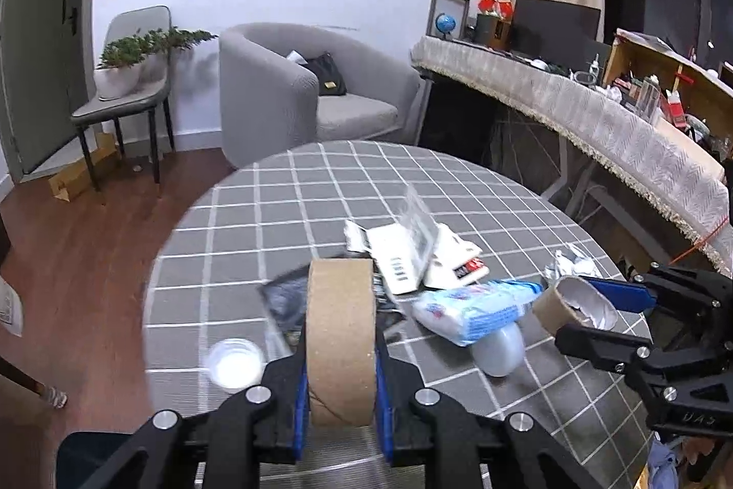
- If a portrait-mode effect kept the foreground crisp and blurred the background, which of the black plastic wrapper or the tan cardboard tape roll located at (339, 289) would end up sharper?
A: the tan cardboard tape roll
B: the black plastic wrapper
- A
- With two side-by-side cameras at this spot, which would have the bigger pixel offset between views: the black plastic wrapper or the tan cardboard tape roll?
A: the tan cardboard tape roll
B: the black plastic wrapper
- A
